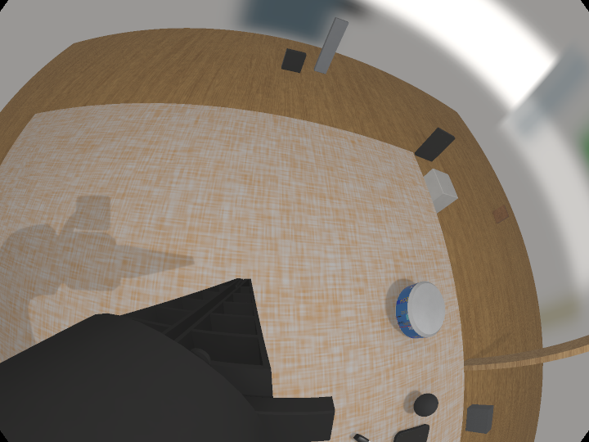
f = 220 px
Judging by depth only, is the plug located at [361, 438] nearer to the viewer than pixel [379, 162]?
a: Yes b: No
a: Yes
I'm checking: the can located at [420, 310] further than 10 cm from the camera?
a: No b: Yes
b: Yes
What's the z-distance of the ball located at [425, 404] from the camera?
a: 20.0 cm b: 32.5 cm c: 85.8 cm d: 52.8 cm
a: 20.0 cm
